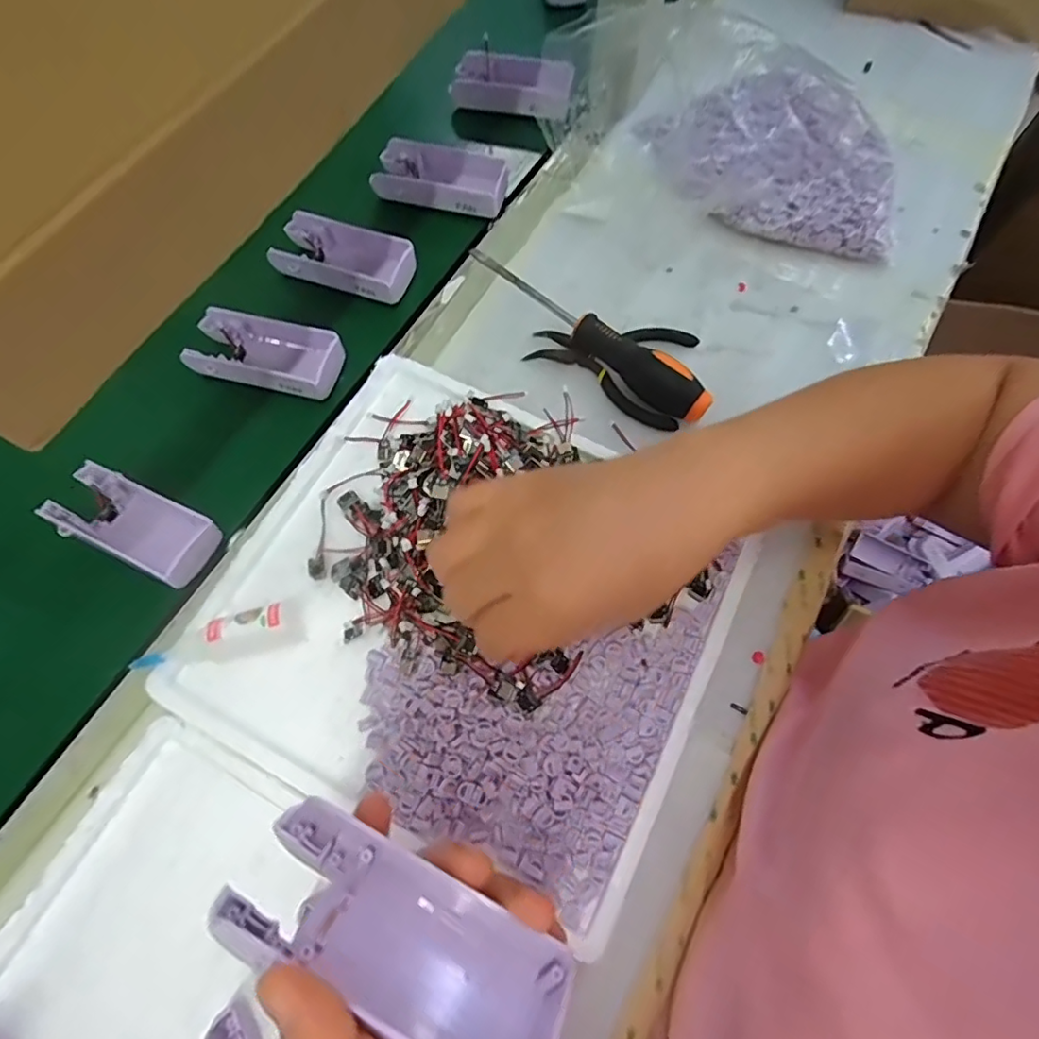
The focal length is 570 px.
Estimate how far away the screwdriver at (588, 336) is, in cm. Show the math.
Opposite edges: (470, 253), (696, 346)
Real size across the view ≈ 17.1 cm
Apparent size = sqrt((696 - 470)^2 + (346 - 253)^2) = 244 px
Distance = focal length * real size / apparent size = 570 * 17.1 / 244 = 39.9 cm
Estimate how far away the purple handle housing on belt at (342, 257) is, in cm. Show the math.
Opposite edges: (270, 248), (408, 288)
Real size across the view ≈ 11.0 cm
Apparent size = sqrt((408 - 270)^2 + (288 - 248)^2) = 144 px
Distance = focal length * real size / apparent size = 570 * 11.0 / 144 = 43.5 cm
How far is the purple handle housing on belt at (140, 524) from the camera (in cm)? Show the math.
Opposite edges: (48, 499), (198, 574)
Real size across the view ≈ 10.6 cm
Apparent size = sqrt((198 - 48)^2 + (574 - 499)^2) = 168 px
Distance = focal length * real size / apparent size = 570 * 10.6 / 168 = 36.0 cm
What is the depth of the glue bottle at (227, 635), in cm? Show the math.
Opposite edges: (130, 664), (302, 621)
Real size across the view ≈ 9.8 cm
Apparent size = sqrt((302 - 130)^2 + (664 - 621)^2) = 177 px
Distance = focal length * real size / apparent size = 570 * 9.8 / 177 = 31.6 cm
